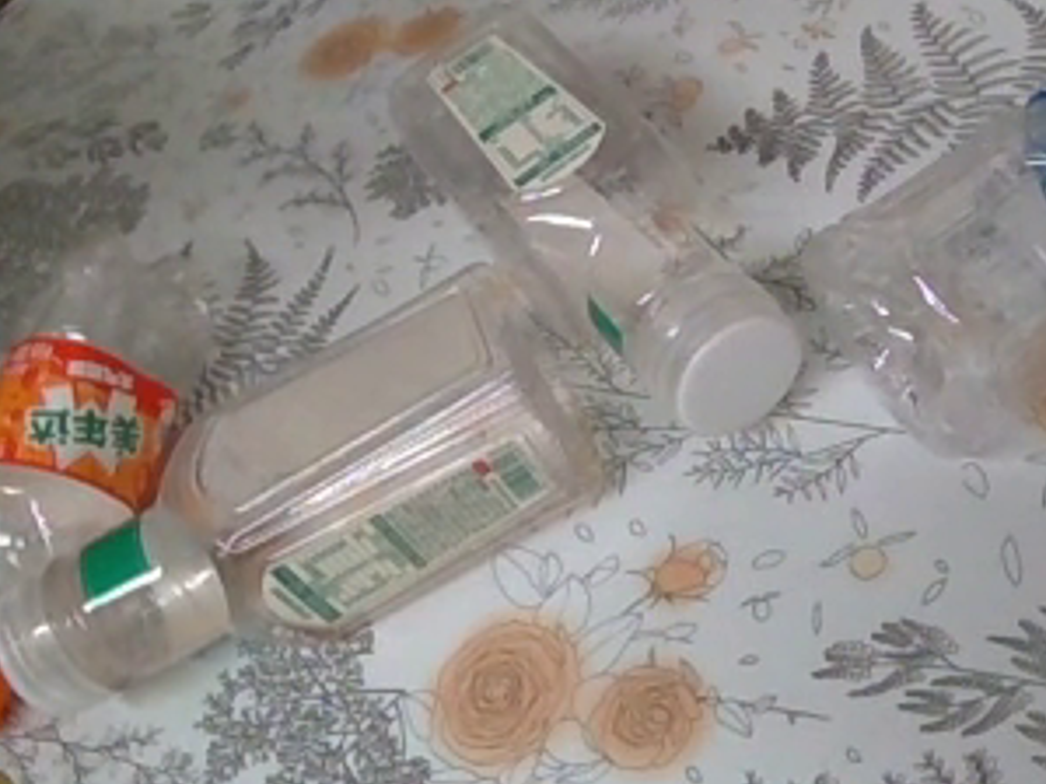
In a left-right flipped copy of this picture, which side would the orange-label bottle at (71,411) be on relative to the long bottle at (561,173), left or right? Right
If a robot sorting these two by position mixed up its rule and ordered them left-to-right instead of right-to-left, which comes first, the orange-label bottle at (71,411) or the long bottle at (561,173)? The orange-label bottle
